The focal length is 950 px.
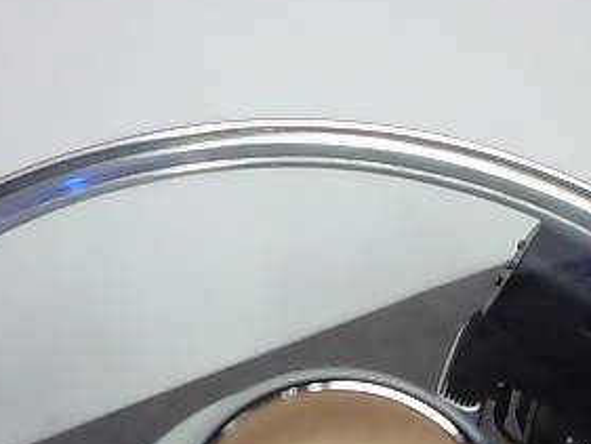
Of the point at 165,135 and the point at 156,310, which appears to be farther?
the point at 156,310

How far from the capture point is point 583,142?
1.16 m

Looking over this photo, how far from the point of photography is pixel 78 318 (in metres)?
0.96

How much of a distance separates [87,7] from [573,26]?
1.782 ft

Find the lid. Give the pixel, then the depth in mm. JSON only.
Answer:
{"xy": [30, 331], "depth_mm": 939}

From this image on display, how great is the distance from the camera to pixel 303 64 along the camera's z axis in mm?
957

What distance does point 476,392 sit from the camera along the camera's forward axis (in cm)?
43.8

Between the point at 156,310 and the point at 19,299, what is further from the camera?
the point at 156,310

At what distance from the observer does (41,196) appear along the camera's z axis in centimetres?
21.5

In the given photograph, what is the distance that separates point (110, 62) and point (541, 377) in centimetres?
57.5

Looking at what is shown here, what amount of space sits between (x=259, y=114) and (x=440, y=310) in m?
0.31

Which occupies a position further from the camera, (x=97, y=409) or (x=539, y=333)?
(x=97, y=409)

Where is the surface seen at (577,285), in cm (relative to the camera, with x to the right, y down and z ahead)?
(11.8, 2.6, 39.4)

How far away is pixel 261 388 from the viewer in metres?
0.11

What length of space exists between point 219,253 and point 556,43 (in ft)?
1.46

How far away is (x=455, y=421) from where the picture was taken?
109 mm

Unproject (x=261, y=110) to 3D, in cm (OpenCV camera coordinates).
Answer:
(-3.3, -11.0, 95.9)

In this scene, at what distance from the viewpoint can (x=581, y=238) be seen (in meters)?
0.25
